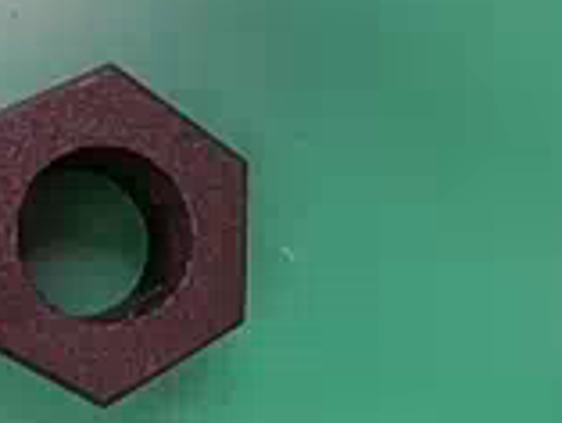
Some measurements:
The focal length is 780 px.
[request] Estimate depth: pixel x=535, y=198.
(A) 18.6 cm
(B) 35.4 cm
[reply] B
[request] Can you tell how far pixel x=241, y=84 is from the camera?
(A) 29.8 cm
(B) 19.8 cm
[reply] A
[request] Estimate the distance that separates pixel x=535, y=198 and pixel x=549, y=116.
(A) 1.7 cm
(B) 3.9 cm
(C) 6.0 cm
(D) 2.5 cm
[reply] B
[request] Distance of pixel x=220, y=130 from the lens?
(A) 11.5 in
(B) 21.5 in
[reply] A
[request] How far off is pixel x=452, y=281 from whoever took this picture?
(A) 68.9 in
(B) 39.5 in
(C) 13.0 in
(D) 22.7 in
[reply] C
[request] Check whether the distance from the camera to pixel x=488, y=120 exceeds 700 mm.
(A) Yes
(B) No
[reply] B
